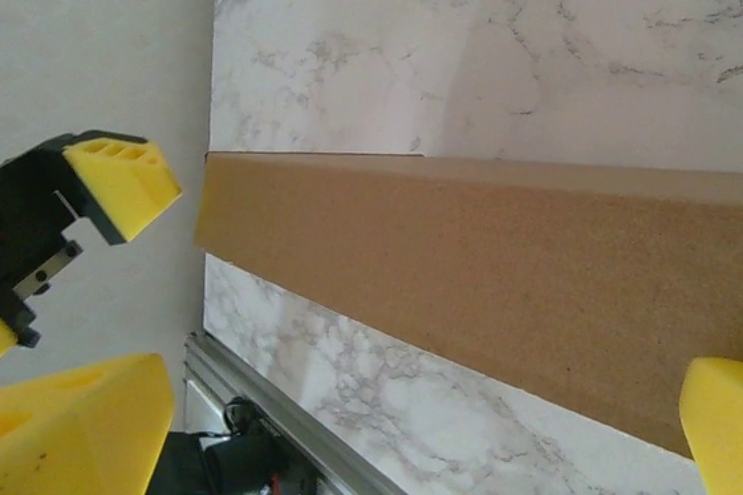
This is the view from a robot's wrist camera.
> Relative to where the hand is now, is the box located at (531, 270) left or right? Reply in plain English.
Relative to the gripper, the box located at (531, 270) is on the right.
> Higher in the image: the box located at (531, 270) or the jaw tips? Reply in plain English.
The box located at (531, 270) is higher in the image.
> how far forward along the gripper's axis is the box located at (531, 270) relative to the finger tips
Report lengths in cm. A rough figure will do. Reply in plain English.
Depth-wise, along the approach, the box located at (531, 270) lies in front of the fingers by 3 cm.
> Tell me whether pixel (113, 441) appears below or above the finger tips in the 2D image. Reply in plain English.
In the 2D image, pixel (113, 441) is below the finger tips.
